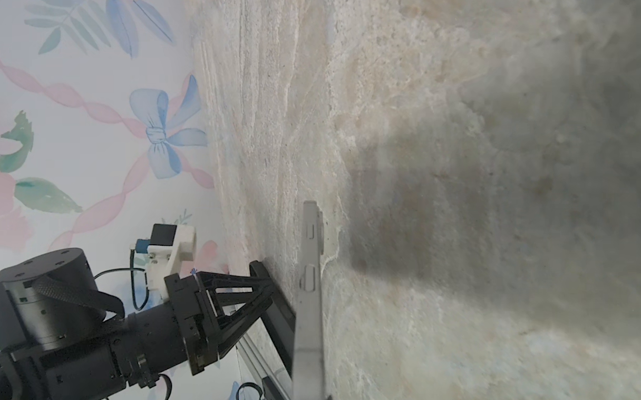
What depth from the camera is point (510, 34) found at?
0.396 feet

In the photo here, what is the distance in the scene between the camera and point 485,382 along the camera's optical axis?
0.150 metres

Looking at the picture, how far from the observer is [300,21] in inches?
9.51

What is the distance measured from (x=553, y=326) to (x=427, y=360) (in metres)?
0.075

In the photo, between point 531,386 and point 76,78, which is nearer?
point 531,386

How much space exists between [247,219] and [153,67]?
0.332m

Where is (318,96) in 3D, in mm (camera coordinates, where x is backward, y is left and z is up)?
(-238, 2, 63)

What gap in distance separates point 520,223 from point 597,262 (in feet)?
0.082

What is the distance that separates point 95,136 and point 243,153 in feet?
1.027

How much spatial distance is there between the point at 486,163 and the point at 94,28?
642 millimetres

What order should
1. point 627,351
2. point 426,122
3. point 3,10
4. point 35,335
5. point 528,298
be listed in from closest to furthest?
1. point 627,351
2. point 528,298
3. point 426,122
4. point 35,335
5. point 3,10

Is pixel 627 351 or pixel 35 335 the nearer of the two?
pixel 627 351

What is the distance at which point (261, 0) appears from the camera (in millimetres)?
293

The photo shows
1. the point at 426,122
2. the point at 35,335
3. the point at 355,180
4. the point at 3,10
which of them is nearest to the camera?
the point at 426,122

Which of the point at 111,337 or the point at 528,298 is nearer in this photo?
the point at 528,298

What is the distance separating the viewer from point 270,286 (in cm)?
38.0

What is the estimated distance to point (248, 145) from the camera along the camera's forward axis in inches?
15.45

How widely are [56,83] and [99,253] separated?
0.254m

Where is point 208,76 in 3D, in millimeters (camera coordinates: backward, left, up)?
(-496, 157, 158)

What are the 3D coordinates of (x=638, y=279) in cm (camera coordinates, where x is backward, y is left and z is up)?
(-9.9, -8.6, -2.1)

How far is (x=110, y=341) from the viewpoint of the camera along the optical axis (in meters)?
0.282

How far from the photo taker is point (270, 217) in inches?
14.46

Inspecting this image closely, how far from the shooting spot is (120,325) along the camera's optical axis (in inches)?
11.56
